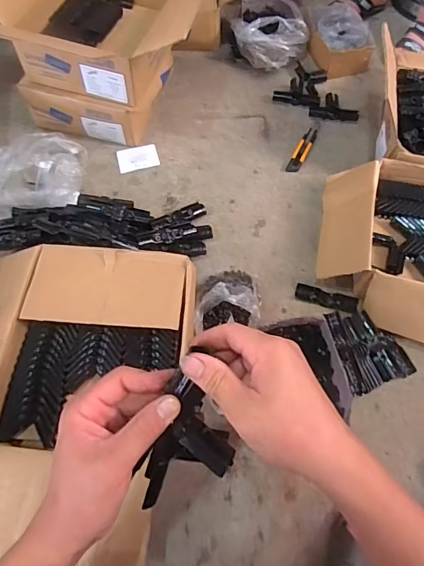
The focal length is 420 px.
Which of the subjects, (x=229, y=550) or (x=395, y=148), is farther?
(x=395, y=148)

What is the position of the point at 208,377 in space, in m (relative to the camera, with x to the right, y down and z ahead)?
(-0.001, 0.071, 0.352)

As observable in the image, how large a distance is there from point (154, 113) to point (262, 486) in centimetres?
84.6

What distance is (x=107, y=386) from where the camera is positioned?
38.7cm

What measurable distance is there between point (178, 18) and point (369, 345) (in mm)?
748

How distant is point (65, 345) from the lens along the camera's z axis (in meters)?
0.80

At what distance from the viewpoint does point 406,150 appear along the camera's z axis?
2.758 feet

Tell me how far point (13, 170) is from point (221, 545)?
82.7cm

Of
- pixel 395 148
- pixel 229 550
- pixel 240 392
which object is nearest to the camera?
pixel 240 392

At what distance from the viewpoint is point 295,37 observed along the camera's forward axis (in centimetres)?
102.8

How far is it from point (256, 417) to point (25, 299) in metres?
0.55

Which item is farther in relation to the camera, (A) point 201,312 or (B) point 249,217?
(B) point 249,217

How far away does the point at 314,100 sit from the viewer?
104.3 centimetres

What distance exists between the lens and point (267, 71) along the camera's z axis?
3.619ft

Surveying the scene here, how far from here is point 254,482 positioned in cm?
77.6

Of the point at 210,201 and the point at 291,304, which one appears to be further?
the point at 210,201

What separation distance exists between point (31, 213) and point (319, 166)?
2.195 ft

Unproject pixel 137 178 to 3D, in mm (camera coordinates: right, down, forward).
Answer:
(-179, -255, 978)

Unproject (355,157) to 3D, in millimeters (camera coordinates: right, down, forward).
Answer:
(362, -316, 988)

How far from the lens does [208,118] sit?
1.03 meters

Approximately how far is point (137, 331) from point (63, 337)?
0.433ft

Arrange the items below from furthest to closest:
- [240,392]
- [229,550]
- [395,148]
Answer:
[395,148], [229,550], [240,392]

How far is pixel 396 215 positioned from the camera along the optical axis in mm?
860
